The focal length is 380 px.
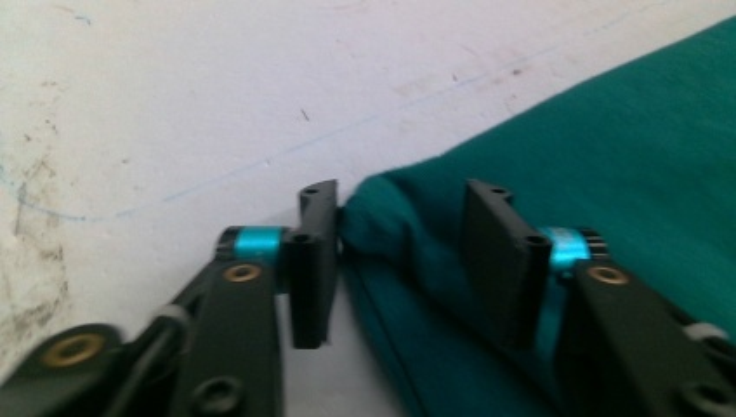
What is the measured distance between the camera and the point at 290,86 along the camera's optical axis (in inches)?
5.57

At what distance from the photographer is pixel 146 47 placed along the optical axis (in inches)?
5.58

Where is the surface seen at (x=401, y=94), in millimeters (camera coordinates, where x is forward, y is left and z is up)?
(147, -13, 44)

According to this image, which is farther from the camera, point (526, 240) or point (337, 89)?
point (337, 89)

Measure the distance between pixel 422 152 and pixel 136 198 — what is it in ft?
0.31

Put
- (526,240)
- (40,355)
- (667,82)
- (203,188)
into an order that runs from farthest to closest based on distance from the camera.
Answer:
(667,82) → (203,188) → (526,240) → (40,355)

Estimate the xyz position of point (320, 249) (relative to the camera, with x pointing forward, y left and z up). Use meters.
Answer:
(0.075, 0.009, -0.008)

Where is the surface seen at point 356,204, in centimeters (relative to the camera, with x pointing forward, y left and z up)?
(9.8, 0.3, 0.1)

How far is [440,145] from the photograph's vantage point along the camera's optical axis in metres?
0.14

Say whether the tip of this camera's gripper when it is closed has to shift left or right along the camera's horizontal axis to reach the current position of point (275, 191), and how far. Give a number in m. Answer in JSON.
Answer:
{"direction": "left", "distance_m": 0.039}

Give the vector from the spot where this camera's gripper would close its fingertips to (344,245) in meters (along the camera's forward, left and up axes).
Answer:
(-0.017, 0.016, -0.002)

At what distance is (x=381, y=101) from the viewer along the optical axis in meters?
0.14

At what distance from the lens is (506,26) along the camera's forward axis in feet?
0.58

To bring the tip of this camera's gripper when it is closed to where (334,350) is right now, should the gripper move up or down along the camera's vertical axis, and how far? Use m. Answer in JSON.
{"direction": "down", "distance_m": 0.030}

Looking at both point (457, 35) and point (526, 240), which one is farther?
point (457, 35)

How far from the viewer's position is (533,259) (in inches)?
2.81

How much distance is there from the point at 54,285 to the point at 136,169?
0.04 meters

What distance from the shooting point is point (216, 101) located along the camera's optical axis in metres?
0.13

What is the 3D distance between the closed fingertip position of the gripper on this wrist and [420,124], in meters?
0.05

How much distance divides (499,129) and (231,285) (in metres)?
0.11

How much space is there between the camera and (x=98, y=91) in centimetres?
12.9

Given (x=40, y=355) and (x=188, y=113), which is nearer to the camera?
(x=40, y=355)

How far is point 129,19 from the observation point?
5.83 inches

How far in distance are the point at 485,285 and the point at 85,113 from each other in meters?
0.14

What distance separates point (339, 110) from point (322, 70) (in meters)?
0.02

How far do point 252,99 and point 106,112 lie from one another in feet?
0.16

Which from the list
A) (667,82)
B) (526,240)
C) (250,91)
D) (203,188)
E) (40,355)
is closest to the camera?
(40,355)
